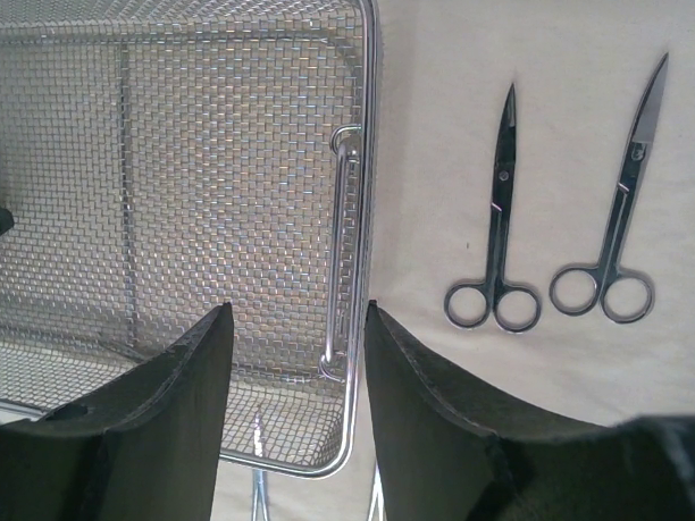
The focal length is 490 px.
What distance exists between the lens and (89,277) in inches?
13.12

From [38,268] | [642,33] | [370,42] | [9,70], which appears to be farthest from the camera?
[38,268]

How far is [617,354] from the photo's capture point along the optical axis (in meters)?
0.285

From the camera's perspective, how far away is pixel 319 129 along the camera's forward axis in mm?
285

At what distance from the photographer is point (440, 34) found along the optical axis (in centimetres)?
26.4

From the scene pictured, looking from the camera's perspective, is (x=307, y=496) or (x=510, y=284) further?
(x=307, y=496)

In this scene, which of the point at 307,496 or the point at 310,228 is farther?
the point at 307,496

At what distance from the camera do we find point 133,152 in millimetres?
307

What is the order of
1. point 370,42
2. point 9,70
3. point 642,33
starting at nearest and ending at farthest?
point 370,42 < point 642,33 < point 9,70

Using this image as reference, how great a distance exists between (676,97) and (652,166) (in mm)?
34

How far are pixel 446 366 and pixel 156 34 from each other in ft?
0.925

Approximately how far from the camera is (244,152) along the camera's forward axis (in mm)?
295

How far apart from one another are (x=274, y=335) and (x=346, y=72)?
0.168 metres

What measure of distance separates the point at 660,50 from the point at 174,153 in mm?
269

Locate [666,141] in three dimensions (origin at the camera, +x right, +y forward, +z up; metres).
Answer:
(0.158, 0.258, 0.060)

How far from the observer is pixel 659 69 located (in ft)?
0.824

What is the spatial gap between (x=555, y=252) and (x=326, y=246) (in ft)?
0.421

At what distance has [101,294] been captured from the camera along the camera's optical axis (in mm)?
335

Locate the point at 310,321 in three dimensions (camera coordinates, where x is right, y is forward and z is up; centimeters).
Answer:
(-2.4, 31.2, -3.9)

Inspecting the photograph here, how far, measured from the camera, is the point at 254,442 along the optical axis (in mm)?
295

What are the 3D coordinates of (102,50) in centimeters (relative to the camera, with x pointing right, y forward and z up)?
(-15.6, 29.6, 13.4)

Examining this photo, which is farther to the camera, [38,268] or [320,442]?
[38,268]

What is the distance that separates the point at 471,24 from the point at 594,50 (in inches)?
2.41
